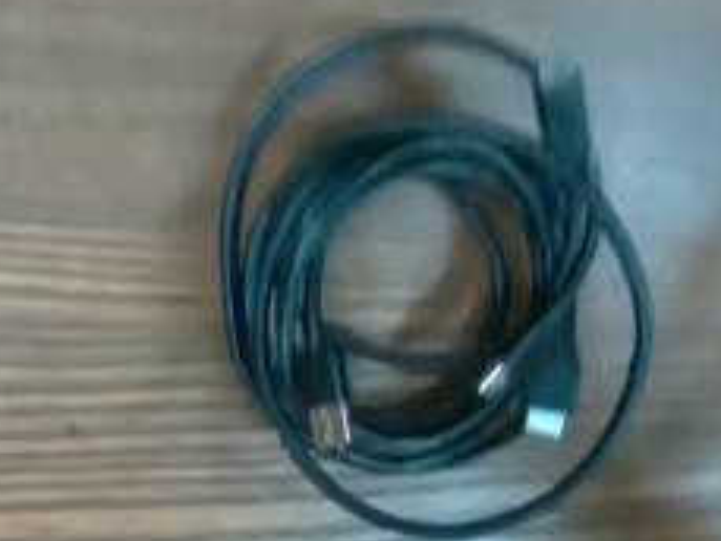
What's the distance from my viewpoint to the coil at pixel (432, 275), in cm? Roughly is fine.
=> 37
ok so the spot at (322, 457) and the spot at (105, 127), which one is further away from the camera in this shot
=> spot at (322, 457)
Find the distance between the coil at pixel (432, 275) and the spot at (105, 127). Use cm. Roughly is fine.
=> 13
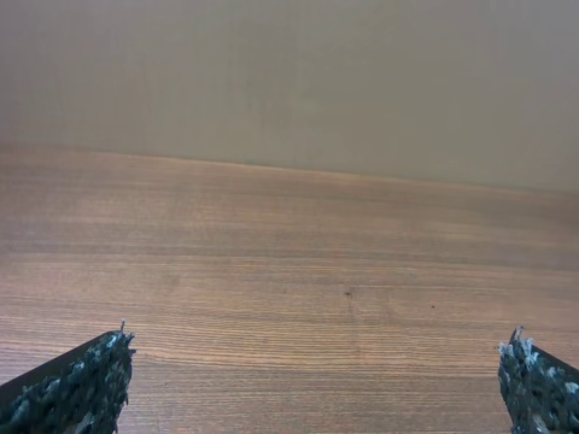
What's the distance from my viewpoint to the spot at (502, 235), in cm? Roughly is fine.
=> 50
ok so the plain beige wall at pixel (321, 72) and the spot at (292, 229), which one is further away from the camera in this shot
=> plain beige wall at pixel (321, 72)
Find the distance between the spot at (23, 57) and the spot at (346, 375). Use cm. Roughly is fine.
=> 58
